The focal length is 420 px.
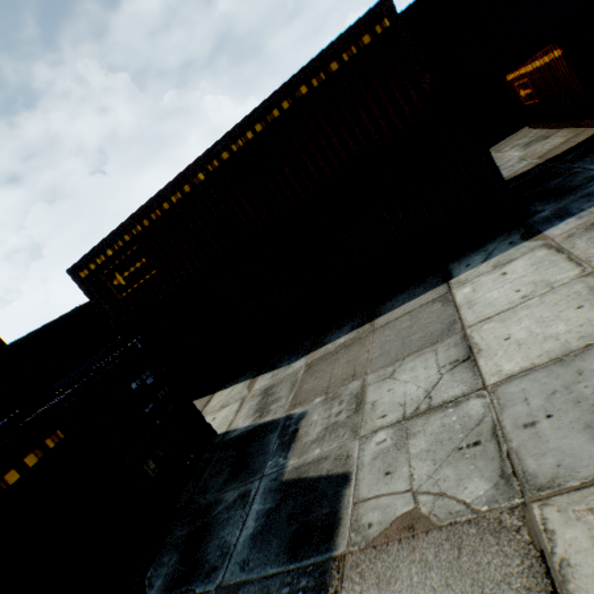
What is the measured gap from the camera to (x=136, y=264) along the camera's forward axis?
13490 millimetres

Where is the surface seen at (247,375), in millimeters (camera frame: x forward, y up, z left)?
(13088, -2489, 1556)

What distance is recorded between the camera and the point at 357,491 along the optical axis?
5.38 meters

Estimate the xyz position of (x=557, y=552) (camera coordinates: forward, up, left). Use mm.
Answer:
(3344, -2057, -2090)

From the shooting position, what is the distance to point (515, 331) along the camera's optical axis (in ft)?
21.1

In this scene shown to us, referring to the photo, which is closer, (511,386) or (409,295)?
(511,386)

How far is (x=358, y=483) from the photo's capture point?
5497mm

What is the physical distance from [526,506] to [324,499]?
2622mm

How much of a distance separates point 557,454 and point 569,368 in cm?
136

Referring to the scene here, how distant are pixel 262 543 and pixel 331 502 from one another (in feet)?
3.72

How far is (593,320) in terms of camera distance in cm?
561

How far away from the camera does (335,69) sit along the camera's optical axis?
10.4 meters

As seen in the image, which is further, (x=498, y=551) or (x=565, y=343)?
(x=565, y=343)

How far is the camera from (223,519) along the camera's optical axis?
6668 mm

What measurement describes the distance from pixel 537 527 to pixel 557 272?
494 centimetres

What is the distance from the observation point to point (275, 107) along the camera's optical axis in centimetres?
1101

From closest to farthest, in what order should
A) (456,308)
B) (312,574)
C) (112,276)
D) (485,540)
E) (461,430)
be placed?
(485,540) → (312,574) → (461,430) → (456,308) → (112,276)

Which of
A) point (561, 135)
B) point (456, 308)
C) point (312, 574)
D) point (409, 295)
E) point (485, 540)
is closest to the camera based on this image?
point (485, 540)

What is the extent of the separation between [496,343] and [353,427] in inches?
101

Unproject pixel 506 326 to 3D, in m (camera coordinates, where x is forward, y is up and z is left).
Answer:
(6.72, -0.49, -3.30)

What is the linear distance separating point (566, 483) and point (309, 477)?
3511 millimetres

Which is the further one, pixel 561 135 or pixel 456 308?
pixel 561 135

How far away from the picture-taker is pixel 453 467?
15.7 feet
